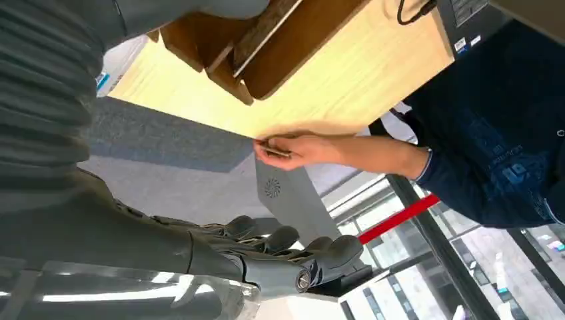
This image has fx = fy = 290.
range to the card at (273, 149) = 49.0 centimeters
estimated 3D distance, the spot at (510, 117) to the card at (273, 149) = 45.0 centimeters
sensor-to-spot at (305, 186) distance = 136.6 centimeters
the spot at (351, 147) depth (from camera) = 55.4 centimeters
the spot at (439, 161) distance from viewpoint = 59.8 centimeters
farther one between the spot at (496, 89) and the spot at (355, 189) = the spot at (355, 189)
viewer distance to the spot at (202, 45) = 15.8 centimeters
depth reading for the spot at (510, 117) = 53.6 centimeters
